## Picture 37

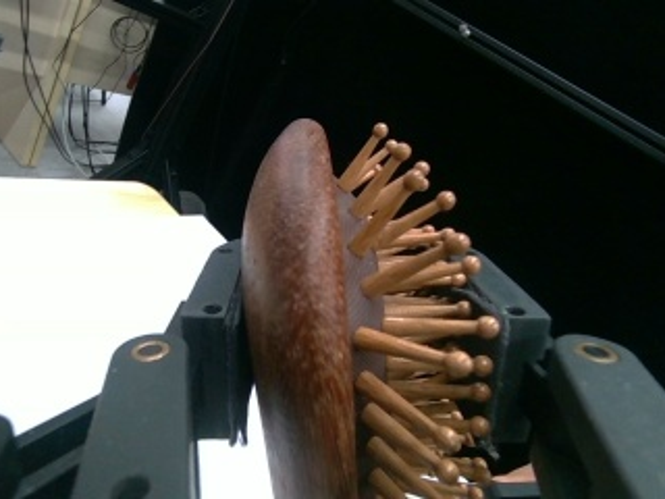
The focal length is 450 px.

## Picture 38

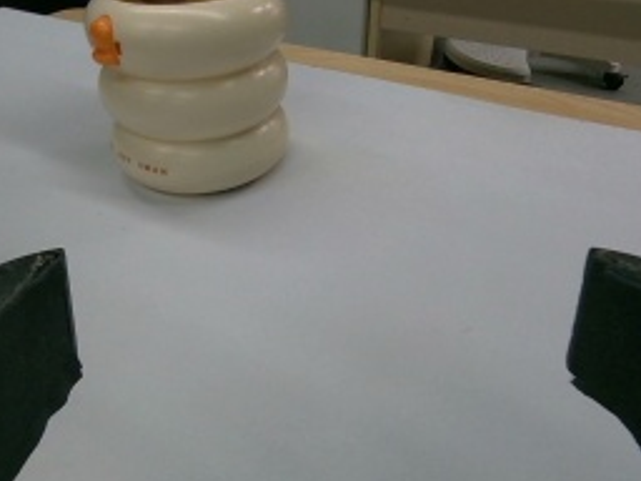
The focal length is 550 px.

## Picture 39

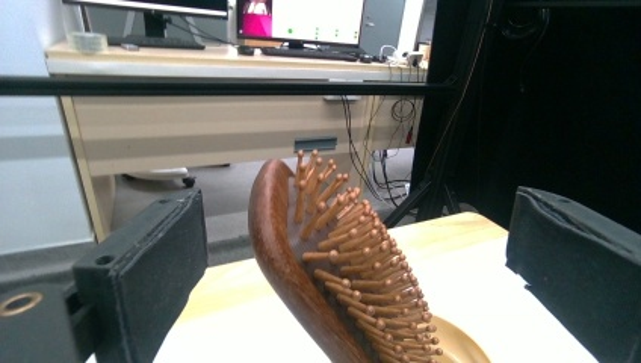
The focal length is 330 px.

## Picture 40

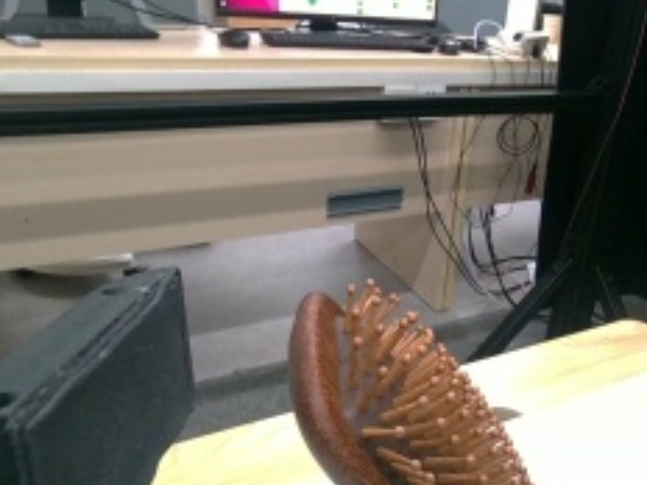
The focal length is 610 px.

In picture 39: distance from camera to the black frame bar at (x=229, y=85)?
3.0 feet
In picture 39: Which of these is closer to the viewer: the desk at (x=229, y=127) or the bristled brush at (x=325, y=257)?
The bristled brush
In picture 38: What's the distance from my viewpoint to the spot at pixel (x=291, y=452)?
0.6 feet
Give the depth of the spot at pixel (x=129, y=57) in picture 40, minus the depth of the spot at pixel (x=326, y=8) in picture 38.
-0.8 feet
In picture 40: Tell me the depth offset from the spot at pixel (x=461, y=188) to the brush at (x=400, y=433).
-4.8 feet
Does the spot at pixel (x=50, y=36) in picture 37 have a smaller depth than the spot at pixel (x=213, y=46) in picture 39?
Yes
